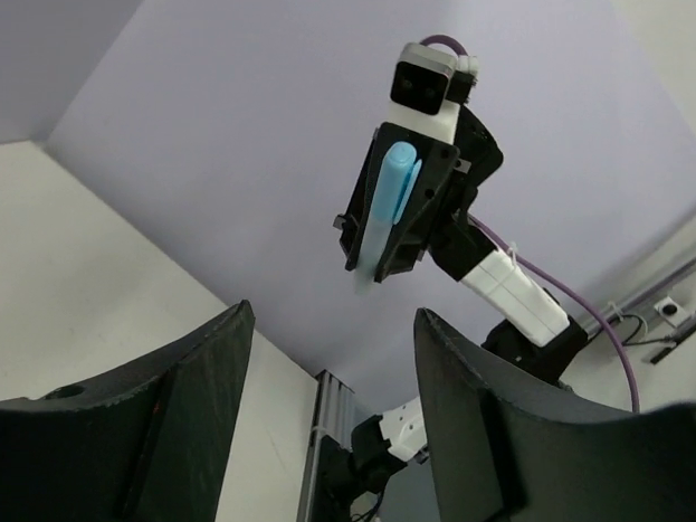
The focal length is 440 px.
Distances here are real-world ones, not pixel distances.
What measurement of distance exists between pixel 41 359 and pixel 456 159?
508mm

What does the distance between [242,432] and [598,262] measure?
771 mm

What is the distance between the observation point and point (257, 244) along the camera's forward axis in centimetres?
86.8

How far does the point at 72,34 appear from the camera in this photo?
0.64m

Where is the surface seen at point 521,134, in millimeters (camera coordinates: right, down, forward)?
(320, -233, 804)

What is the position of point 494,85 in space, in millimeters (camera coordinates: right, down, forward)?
(259, -310, 771)

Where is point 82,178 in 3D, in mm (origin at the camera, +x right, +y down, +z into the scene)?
(-505, -157, 826)

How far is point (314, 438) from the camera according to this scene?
30.58 inches

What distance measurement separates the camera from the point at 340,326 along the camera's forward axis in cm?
93.7

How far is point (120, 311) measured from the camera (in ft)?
2.12

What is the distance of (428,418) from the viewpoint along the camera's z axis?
0.12 metres

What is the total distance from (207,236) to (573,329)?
2.162ft

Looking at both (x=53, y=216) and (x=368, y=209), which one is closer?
(x=368, y=209)

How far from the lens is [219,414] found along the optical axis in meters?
0.11

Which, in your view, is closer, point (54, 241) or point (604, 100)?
point (54, 241)

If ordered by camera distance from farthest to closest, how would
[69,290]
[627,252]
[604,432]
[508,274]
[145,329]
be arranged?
1. [627,252]
2. [145,329]
3. [69,290]
4. [508,274]
5. [604,432]

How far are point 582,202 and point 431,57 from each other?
0.67 m

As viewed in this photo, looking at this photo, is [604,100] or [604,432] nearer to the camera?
[604,432]

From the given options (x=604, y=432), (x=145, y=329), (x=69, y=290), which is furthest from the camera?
(x=145, y=329)

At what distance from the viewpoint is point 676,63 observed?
77.7 centimetres

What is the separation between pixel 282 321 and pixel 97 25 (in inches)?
23.94

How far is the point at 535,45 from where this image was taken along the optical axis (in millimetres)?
747

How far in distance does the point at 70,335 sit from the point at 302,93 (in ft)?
1.71
